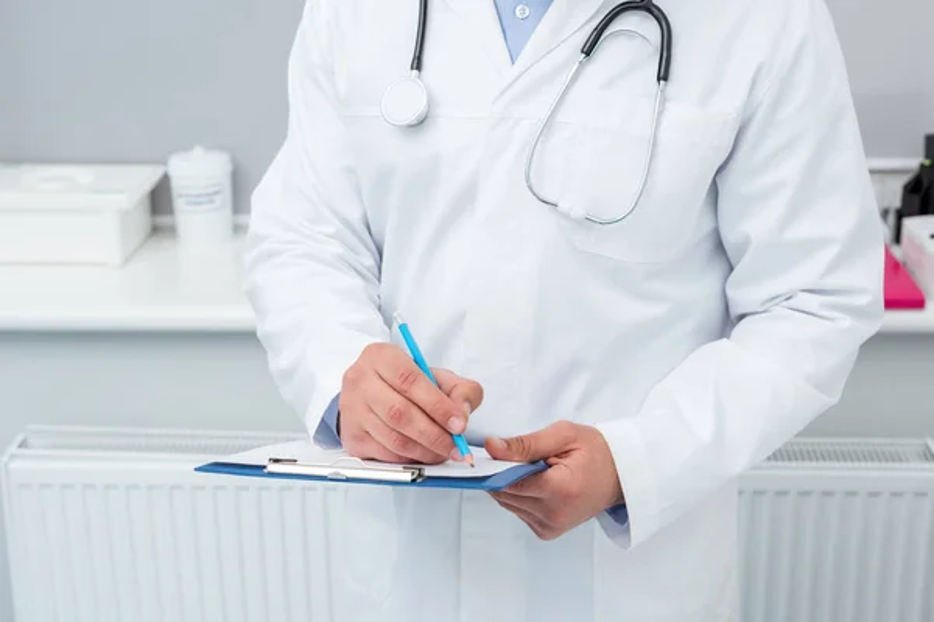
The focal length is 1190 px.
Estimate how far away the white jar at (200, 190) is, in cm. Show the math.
Edges: (199, 146), (201, 247)
True size: about 15.5 cm
Size in the image = sqrt((201 - 199)^2 + (247 - 146)^2) = 101 px
Distance from the camera = focal length * true size / size in the image = 1190 * 15.5 / 101 = 182.6 cm
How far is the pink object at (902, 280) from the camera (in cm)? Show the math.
Edges: (888, 246), (888, 310)
True size: about 8.5 cm
Size in the image = 310 - 246 = 64 px
Distance from the camera = focal length * true size / size in the image = 1190 * 8.5 / 64 = 158.0 cm
